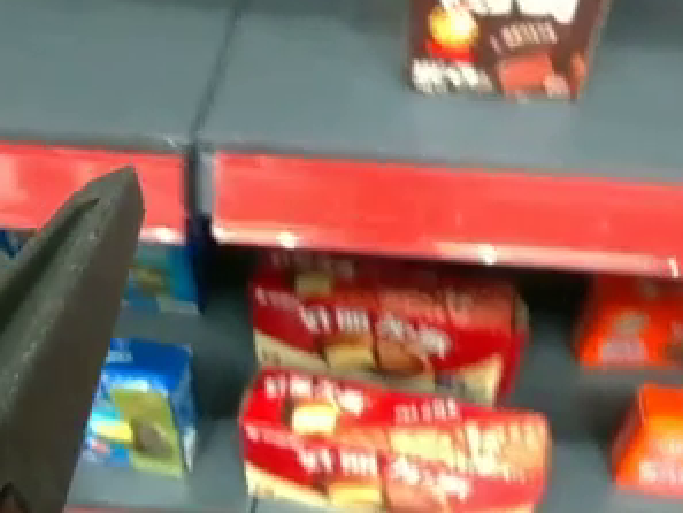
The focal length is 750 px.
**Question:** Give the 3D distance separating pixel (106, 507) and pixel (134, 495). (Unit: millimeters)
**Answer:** It comes to 24 mm.

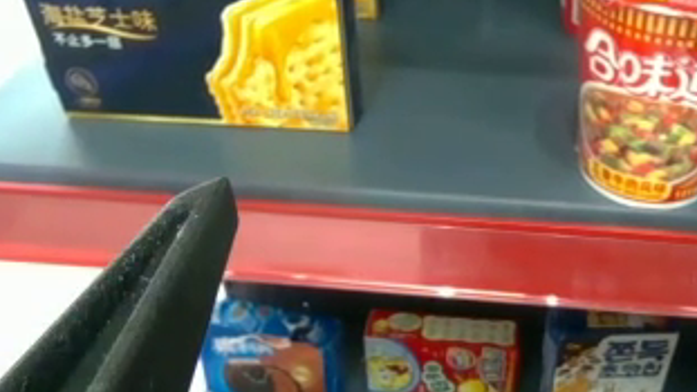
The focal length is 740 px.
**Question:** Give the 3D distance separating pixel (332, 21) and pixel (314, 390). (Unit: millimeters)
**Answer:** It comes to 413 mm.

